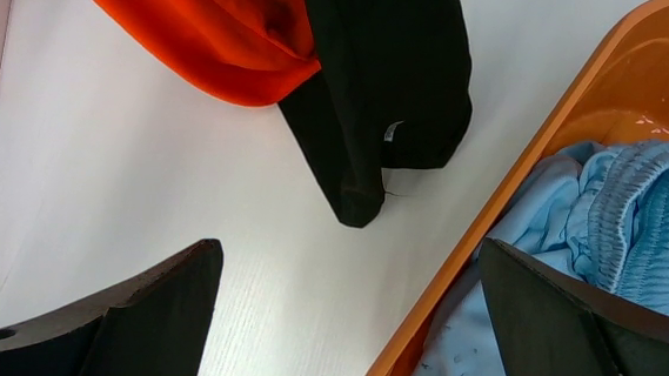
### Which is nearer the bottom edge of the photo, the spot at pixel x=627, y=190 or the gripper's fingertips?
the gripper's fingertips

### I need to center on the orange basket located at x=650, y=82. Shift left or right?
right

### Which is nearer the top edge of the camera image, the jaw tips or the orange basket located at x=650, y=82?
the orange basket located at x=650, y=82

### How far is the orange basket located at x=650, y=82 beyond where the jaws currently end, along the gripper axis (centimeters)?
20.9

